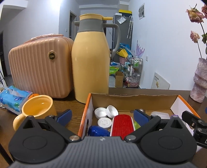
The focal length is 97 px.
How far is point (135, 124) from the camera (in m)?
0.23
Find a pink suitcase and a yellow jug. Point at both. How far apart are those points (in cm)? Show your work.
Pink suitcase: pixel (38, 66), depth ≈ 28.7 cm
Yellow jug: pixel (90, 65), depth ≈ 29.7 cm
Offset in the image plane ≈ 19.3 cm
Depth offset = 29.7 - 28.7 = 1.0 cm
Straight-line distance = sqrt(offset in the image plane^2 + depth offset^2) = sqrt(19.3^2 + 1.0^2) = 19.3 cm
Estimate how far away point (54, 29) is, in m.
1.98
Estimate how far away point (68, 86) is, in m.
0.34
